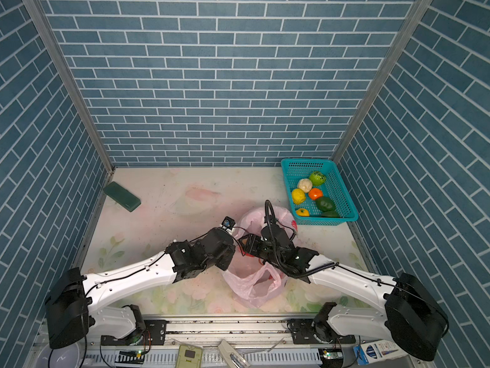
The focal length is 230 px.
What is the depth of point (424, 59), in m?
0.741
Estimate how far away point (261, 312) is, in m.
0.801
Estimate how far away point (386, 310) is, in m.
0.434
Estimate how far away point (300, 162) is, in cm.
114.7
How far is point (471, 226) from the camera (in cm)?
59.5
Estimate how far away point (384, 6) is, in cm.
74.3
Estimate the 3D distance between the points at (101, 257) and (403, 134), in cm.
120.6
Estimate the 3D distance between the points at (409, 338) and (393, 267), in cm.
52.9
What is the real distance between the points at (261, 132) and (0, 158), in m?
0.962
